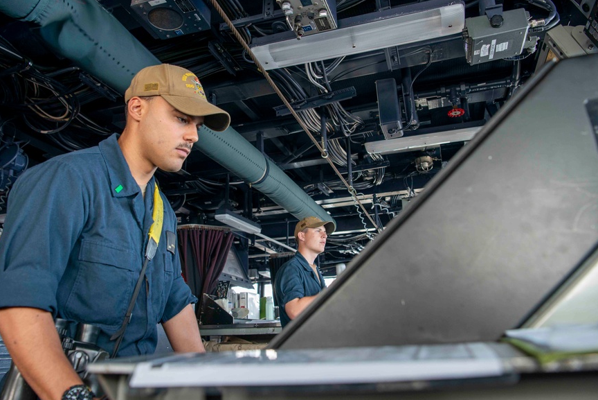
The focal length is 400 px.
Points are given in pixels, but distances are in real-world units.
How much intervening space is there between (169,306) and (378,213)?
495 cm

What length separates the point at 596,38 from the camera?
2.09 meters

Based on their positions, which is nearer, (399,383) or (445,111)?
(399,383)

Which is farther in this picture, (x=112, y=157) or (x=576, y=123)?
(x=112, y=157)

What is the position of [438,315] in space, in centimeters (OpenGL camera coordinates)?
(17, -14, -50)

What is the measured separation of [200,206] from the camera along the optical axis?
6371 mm

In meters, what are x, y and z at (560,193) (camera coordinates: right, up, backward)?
(0.32, 0.01, -0.50)

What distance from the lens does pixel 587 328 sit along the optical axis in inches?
14.7

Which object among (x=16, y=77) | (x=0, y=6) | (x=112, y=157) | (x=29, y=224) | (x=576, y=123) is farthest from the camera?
(x=16, y=77)

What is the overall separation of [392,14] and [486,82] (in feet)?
6.15

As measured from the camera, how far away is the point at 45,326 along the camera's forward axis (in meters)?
0.85

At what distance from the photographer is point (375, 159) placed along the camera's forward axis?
4.87 meters

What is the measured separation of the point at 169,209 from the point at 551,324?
1295 millimetres

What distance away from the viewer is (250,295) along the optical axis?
10742mm

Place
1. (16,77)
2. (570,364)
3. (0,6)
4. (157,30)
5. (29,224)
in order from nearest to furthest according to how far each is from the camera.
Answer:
1. (570,364)
2. (29,224)
3. (0,6)
4. (157,30)
5. (16,77)

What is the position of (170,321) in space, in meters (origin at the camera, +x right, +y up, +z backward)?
(-0.45, -0.42, -1.40)

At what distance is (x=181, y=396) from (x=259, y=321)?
458 centimetres

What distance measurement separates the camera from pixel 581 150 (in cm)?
50

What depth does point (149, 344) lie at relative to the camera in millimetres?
1186

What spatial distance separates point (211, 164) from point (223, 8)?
297 cm

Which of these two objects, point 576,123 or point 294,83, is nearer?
point 576,123

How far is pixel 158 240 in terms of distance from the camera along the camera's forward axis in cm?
129

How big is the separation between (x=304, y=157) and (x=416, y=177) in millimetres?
1627
